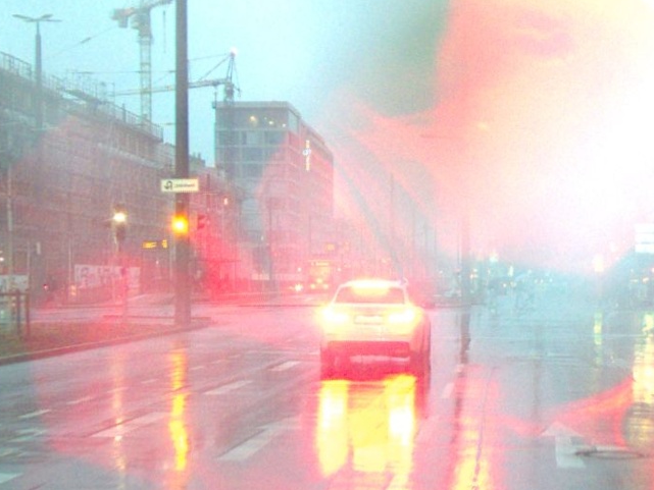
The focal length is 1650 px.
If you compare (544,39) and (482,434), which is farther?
(544,39)

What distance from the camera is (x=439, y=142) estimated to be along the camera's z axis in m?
51.2

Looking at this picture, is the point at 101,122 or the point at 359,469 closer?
the point at 359,469

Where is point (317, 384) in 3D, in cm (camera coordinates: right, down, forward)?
(-14, 233, 2905)

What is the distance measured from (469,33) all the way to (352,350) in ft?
77.2

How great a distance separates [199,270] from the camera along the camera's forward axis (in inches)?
2037

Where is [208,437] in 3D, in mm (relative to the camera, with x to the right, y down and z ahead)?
(-3570, 5652, 51606)

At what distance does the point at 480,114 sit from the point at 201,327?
10.6 meters

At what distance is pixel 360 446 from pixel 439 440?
4.52 feet

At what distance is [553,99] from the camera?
50731mm

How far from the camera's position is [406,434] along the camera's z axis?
95.2ft

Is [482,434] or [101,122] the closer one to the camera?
[482,434]

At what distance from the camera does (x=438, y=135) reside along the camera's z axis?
51.2 m

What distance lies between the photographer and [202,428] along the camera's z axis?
51.6 m

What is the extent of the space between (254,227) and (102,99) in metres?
5.77

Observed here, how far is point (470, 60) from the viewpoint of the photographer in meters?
51.0

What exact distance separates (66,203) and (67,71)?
3.75 meters

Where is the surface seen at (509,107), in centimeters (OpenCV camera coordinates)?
(564, -409, 5104)

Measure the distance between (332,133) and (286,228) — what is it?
10.2ft

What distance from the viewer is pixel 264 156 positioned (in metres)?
51.8

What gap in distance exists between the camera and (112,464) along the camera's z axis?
51129 mm
